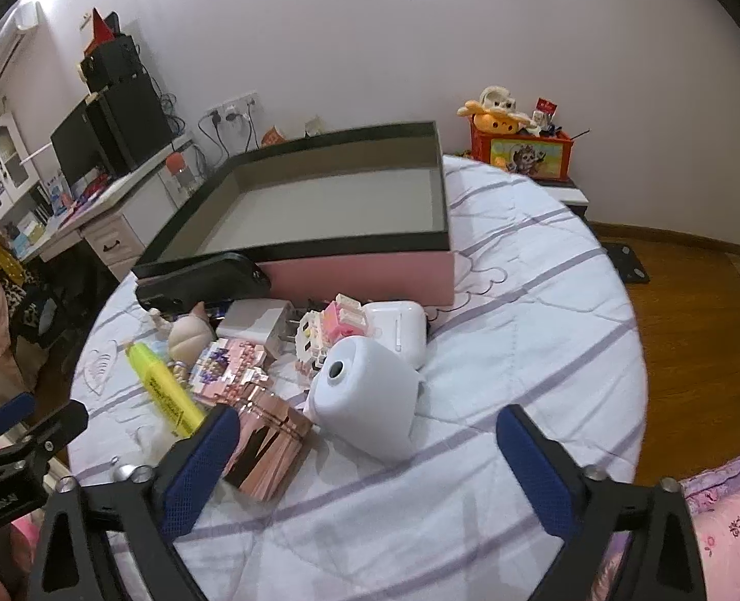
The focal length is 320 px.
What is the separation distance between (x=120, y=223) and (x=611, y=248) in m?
1.99

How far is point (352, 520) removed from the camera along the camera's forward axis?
0.13 m

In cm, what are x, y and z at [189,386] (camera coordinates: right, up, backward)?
(-12.1, -5.6, -18.2)

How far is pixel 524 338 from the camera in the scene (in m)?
0.18

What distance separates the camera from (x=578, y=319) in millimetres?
180

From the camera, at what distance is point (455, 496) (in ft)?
0.42

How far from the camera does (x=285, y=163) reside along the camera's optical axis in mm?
382

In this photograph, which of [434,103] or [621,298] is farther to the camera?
[434,103]

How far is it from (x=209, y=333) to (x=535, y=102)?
125.0 cm

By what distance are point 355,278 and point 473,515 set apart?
15.6cm

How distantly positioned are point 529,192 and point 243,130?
118.3 centimetres

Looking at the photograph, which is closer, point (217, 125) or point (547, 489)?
point (547, 489)

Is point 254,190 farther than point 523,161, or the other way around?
point 523,161

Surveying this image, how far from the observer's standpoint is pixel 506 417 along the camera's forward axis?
0.323 feet

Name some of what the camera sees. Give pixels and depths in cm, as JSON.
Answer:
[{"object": "earbud case", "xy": [398, 327], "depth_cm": 18.0}, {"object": "copper cup", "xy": [270, 445], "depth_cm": 13.6}, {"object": "white charger", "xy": [257, 325], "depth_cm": 20.6}, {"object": "box", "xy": [362, 276], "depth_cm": 20.4}]

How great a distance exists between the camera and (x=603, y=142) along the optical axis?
912 millimetres

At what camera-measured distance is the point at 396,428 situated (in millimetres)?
137

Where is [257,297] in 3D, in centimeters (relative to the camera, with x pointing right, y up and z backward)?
(-8.3, 0.3, -22.2)
